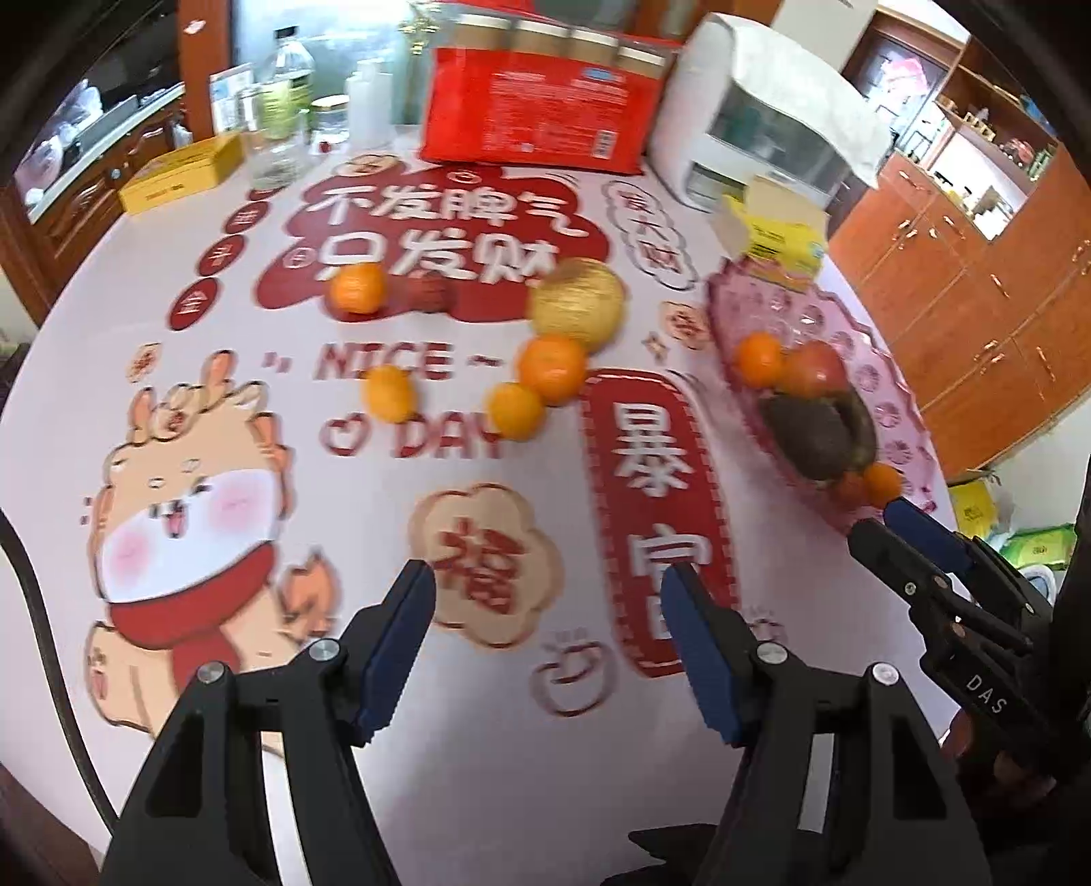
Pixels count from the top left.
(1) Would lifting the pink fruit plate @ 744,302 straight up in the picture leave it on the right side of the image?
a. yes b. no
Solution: a. yes
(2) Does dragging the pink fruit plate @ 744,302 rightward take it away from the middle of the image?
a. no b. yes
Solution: b. yes
